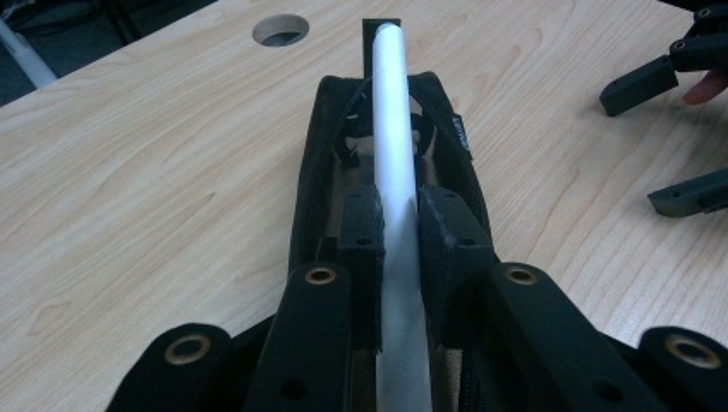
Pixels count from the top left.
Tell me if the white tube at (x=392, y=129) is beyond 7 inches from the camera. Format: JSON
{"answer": false}
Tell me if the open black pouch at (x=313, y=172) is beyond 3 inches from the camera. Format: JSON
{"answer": true}
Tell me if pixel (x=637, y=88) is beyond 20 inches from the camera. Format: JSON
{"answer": false}
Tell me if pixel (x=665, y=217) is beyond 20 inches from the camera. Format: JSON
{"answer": false}
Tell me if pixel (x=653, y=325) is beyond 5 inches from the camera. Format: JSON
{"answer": true}
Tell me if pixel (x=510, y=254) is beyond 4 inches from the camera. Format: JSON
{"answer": true}
